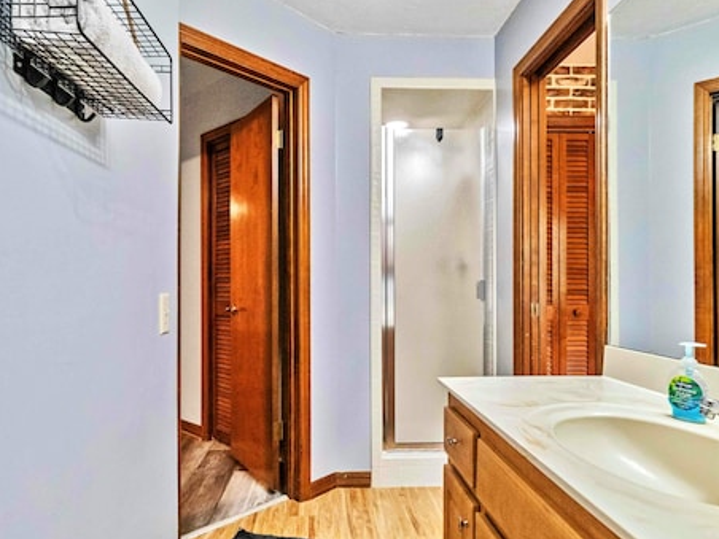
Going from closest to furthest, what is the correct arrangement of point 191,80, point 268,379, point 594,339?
point 594,339 < point 268,379 < point 191,80

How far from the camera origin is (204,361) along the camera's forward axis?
322 cm

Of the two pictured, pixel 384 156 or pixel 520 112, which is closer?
pixel 520 112

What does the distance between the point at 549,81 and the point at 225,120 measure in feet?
6.33

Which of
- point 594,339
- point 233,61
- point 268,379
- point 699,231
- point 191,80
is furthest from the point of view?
point 191,80

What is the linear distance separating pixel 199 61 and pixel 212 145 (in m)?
1.18

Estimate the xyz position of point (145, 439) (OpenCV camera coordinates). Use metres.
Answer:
(-0.60, 0.47, 1.30)

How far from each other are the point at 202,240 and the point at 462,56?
6.39 feet

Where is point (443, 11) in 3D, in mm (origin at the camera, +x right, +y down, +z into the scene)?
(402, -1254, 2461)

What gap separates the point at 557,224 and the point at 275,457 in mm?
2082

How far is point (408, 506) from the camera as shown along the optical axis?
2.36 m

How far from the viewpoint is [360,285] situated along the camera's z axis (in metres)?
2.63

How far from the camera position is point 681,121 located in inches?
54.3

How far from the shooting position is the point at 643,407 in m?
1.23

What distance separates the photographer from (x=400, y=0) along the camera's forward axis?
236 cm

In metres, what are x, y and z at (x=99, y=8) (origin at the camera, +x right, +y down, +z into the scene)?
(-0.40, -0.40, 0.76)

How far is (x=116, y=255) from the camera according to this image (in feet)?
3.72

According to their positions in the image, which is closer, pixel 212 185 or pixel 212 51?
pixel 212 51

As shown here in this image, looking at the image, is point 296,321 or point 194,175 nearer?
point 296,321

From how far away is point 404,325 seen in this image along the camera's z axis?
2.87 m

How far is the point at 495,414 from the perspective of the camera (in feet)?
3.80

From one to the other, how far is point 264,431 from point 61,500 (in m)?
1.74

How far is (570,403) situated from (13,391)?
4.02ft
